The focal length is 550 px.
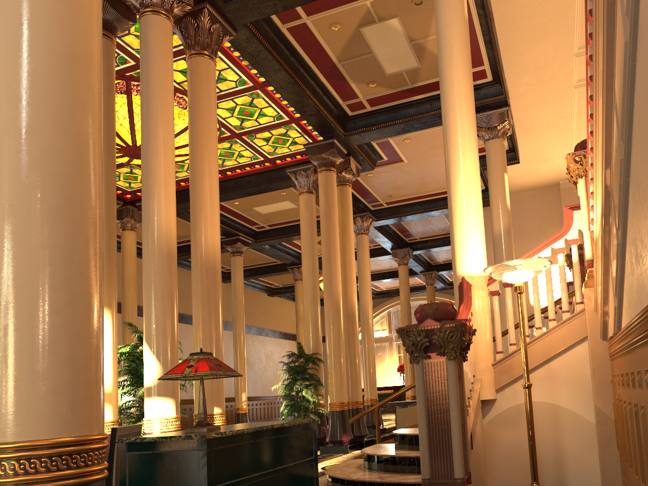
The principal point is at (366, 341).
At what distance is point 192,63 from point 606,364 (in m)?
6.01

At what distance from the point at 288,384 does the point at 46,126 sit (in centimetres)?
881

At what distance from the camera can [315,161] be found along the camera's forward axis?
1066cm

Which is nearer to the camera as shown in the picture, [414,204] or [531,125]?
[531,125]

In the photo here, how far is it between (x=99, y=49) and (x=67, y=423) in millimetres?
1302

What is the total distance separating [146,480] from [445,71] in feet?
16.4

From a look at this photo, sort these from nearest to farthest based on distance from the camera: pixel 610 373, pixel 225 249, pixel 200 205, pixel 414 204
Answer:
pixel 610 373 < pixel 200 205 < pixel 414 204 < pixel 225 249

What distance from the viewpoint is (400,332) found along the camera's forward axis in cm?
372

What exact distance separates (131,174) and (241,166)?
95.9 inches

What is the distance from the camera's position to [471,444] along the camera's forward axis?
463 cm

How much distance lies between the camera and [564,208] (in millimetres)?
5359

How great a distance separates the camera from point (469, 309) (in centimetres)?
517

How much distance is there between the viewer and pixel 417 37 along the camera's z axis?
8119 millimetres

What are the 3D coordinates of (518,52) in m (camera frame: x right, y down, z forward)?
(2.36, -4.64, 8.83)

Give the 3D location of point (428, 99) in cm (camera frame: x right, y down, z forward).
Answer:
(102, -429, 975)

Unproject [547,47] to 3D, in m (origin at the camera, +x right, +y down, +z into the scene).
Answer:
(2.80, -4.67, 8.75)

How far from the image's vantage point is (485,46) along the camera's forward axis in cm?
840

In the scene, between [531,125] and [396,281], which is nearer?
[531,125]

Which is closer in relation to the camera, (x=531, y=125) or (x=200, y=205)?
(x=200, y=205)

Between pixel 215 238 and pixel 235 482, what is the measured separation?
4520mm

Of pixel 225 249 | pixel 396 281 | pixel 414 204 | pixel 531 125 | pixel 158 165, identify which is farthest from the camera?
pixel 396 281

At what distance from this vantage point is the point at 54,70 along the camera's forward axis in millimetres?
1755

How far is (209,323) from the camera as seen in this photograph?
6503mm
